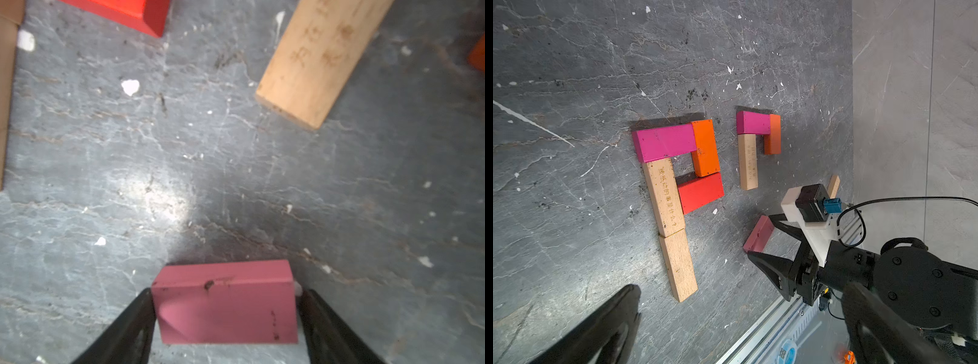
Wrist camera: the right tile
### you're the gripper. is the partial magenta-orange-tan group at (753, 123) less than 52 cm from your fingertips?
yes

